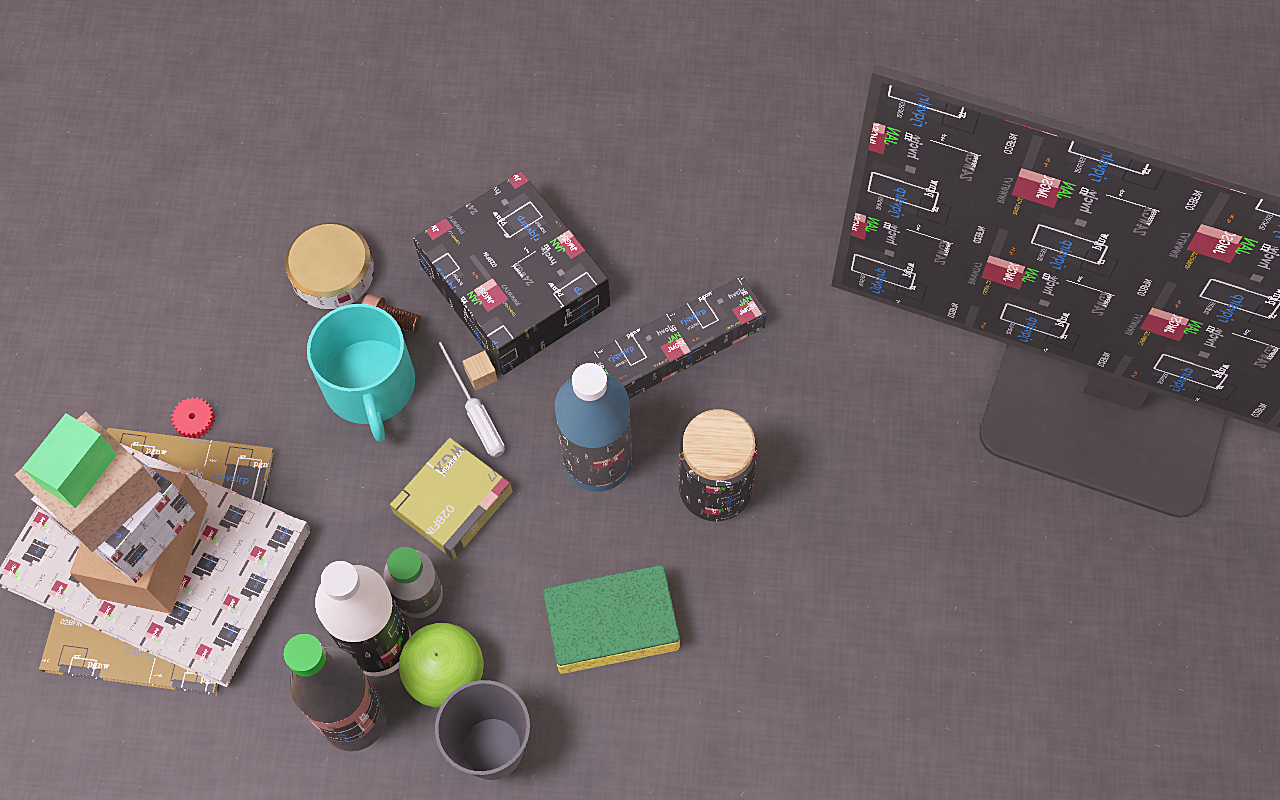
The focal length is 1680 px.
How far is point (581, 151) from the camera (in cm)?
176.2
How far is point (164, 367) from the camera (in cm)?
167.0
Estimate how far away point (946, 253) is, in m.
1.476
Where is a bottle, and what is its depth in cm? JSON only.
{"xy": [362, 616], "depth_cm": 140.3}
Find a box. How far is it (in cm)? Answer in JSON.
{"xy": [513, 272], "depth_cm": 163.7}
